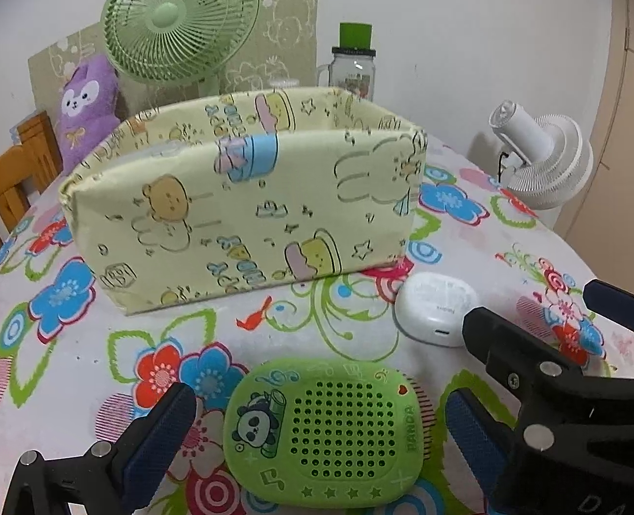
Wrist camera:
1. Depth check: is the surface at column 414, row 108 in front of the surface at column 531, row 221 from the camera's point of view?
no
2. Which one is farther, camera-wise: the surface at column 207, row 195 or the surface at column 468, row 90?
the surface at column 468, row 90
3. Is the surface at column 281, row 386 more than 4 inches from where the picture was taken?
yes
4. How far does the surface at column 300, row 146 lie from the point of view of this shot?
5.1 inches
5. Report the depth value at the surface at column 258, row 169.
5.2 inches
6. Estimate, in the real 3D scene, the distance from the surface at column 414, row 108 to the surface at column 281, row 386.
27.7 inches
7. If I drew a straight line from the surface at column 207, row 195 to the surface at column 468, row 90, how long would it be?
30.5 inches
